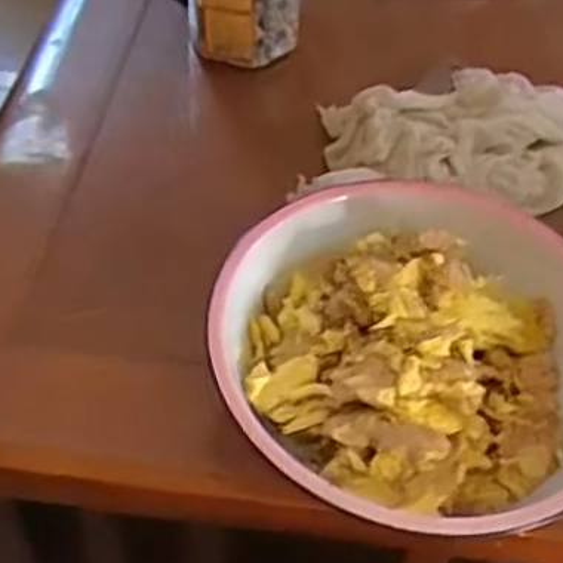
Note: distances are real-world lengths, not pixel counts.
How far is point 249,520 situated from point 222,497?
27mm

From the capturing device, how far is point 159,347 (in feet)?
1.720

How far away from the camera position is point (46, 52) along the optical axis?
2.411 ft

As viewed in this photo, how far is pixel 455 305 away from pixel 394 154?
0.541ft

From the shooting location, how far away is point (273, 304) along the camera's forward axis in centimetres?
50.5

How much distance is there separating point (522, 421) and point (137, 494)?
20.6 centimetres

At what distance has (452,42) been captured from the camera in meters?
1.265

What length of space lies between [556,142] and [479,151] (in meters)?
0.067

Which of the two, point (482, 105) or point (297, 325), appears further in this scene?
point (482, 105)

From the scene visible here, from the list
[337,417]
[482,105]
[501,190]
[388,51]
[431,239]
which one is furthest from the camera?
[388,51]

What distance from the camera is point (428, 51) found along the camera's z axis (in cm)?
126.2

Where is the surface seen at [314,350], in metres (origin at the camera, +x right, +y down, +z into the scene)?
(0.018, 0.036, 0.475)

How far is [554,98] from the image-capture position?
26.80 inches

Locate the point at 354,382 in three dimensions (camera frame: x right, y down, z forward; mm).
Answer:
(36, 50, 444)

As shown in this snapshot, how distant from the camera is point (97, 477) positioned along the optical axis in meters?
0.479

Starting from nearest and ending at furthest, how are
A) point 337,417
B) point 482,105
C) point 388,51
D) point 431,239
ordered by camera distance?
1. point 337,417
2. point 431,239
3. point 482,105
4. point 388,51

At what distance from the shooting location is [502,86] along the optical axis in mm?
679

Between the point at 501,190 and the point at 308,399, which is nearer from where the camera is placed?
the point at 308,399

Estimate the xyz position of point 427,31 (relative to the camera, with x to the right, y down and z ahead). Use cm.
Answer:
(20.1, -34.4, 122.4)

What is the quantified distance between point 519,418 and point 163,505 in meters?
0.194

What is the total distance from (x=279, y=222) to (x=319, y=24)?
0.690 metres

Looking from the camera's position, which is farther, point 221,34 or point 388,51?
point 388,51

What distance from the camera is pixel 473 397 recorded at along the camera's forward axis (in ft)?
1.465
